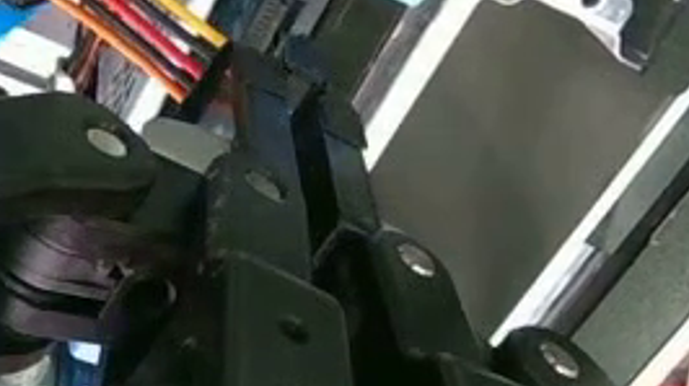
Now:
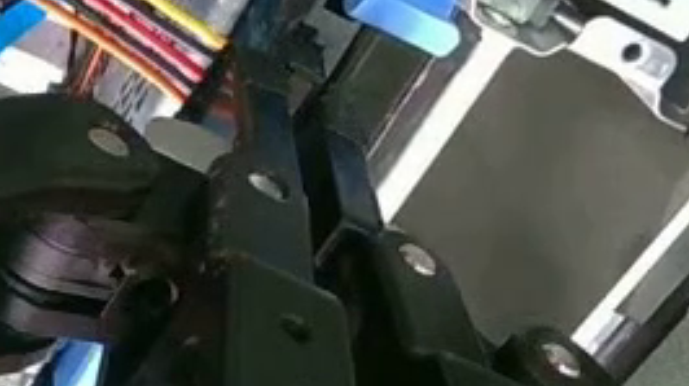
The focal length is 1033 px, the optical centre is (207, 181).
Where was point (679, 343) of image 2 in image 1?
[645, 270]
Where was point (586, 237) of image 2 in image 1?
[563, 181]
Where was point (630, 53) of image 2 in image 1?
out of view
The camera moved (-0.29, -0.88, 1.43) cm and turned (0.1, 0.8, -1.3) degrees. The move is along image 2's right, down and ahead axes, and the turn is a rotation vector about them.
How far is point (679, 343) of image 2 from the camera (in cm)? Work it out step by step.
Same point in image 1: (645, 270)
Lens distortion: small
Corrected for the turn = (645, 270) rotated by (-0.1, -0.8, 1.3) degrees = (626, 281)
Shift in y = 281 − 343 = -62 px
Pixels from centre = 281 − 181 = 100 px
Depth = (focal length × move down − pixels from centre × move ahead) ÷ shift = (1033 × (-0.88) − 100 × 1.43) ÷ (-62) = (-909.04 − 143) ÷ (-62) = -1052.04 ÷ (-62) = 17.0 cm
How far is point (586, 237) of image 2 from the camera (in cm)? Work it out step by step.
Same point in image 1: (563, 181)
Lens distortion: small
Corrected for the turn = (563, 181) rotated by (-0.1, -0.8, 1.3) degrees = (547, 191)
Shift in y = 191 − 237 = -46 px
Pixels from centre = 191 − 181 = 10 px
Depth = (focal length × move down − pixels from centre × move ahead) ÷ shift = (1033 × (-0.88) − 10 × 1.43) ÷ (-46) = (-909.04 − 14.3) ÷ (-46) = -923.34 ÷ (-46) = 20.1 cm
